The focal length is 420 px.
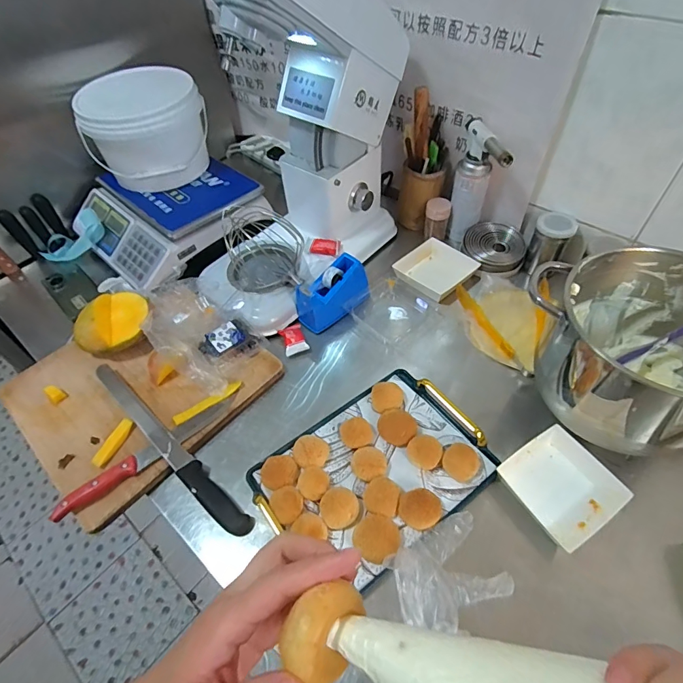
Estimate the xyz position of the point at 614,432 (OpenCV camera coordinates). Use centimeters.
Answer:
(35.0, 11.7, 53.4)

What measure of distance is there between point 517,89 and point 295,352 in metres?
0.572

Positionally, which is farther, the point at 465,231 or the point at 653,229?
the point at 465,231

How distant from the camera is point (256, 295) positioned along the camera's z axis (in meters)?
0.754

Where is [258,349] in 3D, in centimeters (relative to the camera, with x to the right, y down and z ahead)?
(-13.8, 1.4, 69.5)

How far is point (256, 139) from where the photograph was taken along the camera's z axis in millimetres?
1118

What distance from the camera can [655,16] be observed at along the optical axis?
1.758ft

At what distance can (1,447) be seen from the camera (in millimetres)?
1454

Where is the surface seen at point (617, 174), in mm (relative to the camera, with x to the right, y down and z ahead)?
(449, -272, 677)

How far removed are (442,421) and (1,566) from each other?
1396 mm

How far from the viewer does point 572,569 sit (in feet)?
1.706

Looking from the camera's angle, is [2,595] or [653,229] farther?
[2,595]

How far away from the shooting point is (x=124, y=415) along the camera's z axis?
0.657 meters

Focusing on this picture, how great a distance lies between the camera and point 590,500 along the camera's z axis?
55.3cm

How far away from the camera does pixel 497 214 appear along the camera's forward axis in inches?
33.55

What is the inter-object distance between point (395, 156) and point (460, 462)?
70.0 cm

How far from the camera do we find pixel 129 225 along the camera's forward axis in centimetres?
83.6

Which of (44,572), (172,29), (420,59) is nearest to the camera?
(420,59)

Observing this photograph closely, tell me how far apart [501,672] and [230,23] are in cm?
68.2

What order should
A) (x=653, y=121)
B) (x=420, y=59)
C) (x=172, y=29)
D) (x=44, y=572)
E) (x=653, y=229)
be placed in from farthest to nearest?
(x=44, y=572)
(x=172, y=29)
(x=420, y=59)
(x=653, y=229)
(x=653, y=121)

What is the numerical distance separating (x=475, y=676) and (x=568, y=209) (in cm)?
80.6

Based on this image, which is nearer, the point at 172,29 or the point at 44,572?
the point at 172,29

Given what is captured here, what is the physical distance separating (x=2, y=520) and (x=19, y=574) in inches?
7.88
